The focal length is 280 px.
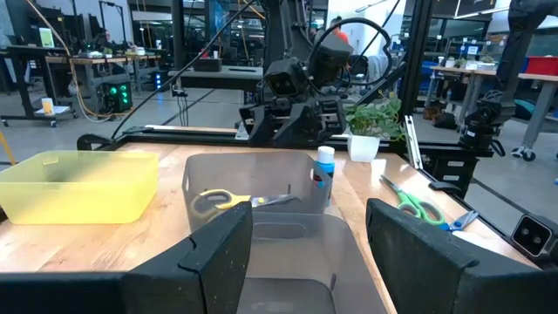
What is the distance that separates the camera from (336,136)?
812mm

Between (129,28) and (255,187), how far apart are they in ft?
14.243

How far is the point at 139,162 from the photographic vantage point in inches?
18.16

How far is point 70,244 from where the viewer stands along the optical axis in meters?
0.357

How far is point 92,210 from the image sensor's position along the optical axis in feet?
1.204

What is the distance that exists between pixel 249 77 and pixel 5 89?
14.147 feet

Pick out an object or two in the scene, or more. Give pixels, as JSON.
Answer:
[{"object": "blue bottle", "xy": [325, 163]}]

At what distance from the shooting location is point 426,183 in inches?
23.41

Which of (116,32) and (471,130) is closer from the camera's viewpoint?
(471,130)

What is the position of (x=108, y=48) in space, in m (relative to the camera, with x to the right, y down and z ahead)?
(-2.191, -1.422, 3.541)

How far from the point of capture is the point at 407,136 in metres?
0.718

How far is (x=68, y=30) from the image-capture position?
335.9 centimetres

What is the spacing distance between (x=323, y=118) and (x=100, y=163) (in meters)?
0.366

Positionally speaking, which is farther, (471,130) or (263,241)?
(471,130)

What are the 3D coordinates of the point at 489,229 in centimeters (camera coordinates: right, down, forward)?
(32.7, 10.9, 43.9)

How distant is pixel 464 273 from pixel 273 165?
44.9 cm

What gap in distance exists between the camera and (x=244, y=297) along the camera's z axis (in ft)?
0.977

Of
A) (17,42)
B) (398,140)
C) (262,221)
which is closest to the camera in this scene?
(262,221)
